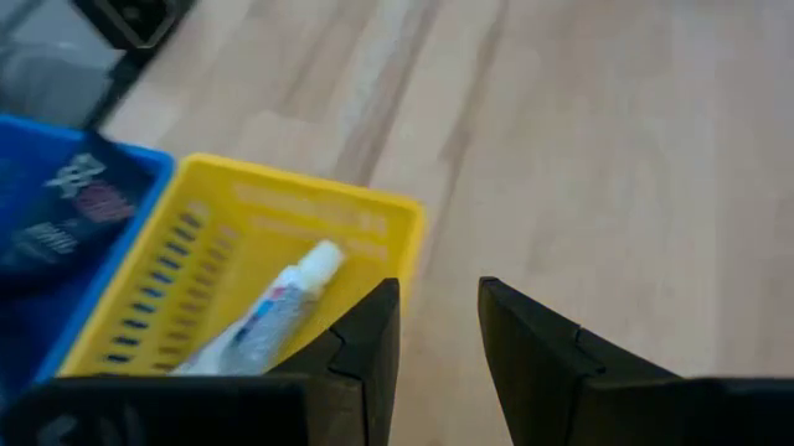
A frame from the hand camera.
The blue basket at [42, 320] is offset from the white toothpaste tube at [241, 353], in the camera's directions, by 11cm left, 1cm up and 3cm forward.
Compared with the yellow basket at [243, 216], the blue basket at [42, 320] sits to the left in the photo.
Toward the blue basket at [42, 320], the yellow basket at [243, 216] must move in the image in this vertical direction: down.
